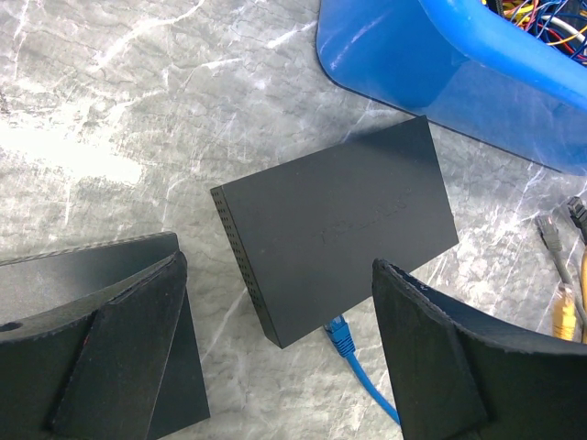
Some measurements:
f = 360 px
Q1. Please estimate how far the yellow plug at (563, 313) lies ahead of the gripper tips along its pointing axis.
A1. About 88 mm along the axis.

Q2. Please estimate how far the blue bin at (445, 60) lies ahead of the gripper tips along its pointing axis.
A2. About 86 mm along the axis.

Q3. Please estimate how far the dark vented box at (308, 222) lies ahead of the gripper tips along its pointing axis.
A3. About 53 mm along the axis.

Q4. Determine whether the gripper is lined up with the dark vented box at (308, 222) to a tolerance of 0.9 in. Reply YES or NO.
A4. NO

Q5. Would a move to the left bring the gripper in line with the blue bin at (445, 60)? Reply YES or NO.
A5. NO

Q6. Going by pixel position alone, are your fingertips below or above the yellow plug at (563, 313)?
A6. The fingertips appear above the yellow plug at (563, 313) in the 2D image.

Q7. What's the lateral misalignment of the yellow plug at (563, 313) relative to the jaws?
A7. About 294 mm to the right, I think.

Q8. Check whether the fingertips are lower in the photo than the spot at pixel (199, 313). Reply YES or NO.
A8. NO.

